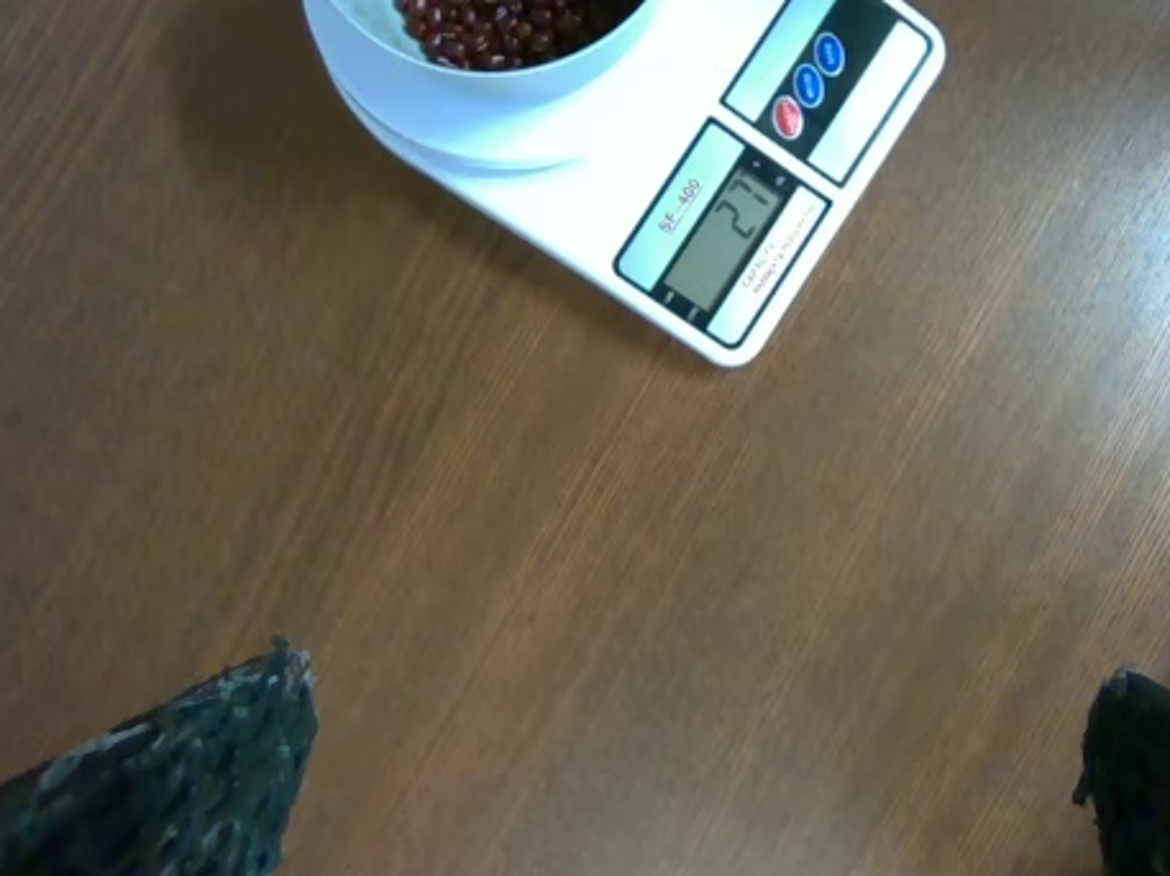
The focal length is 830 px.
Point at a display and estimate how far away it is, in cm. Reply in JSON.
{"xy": [743, 211], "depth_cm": 30.8}
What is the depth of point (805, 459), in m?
0.322
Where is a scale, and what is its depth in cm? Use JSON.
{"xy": [679, 175], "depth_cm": 30.4}
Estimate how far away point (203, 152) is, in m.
0.323
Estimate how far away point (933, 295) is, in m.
0.326
